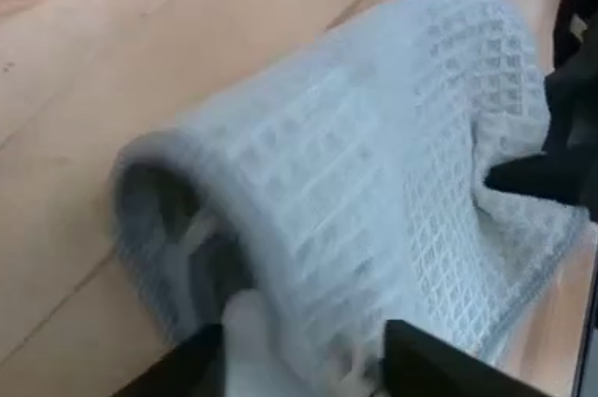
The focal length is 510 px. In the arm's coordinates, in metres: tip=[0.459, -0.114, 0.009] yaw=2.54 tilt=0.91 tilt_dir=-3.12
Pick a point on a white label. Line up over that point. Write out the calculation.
White label: pixel (275, 380)
Where the gripper would land: (282, 343)
Gap right in the image ≈ 0.003 m
Gap up in the image ≈ -0.009 m
Image right, in the arm's axes = (cos(yaw), sin(yaw)) = (cos(2.54), sin(2.54)) = (-0.824, 0.566)
Image up, in the arm's axes = (-sin(yaw), cos(yaw)) = (-0.566, -0.824)
Move = gap right × image right + gap up × image up = 0.003 × (-0.824, 0.566) + (-0.009) × (-0.566, -0.824) = (0.003, 0.009) m
Target = tip + move = (0.459, -0.114) + (0.003, 0.009) = (0.462, -0.105) m
Length of the move = √(0.003² + 0.009²) = 0.009 m
Already lined up (within 0.02 m)? 0.009 < 0.02, so yes
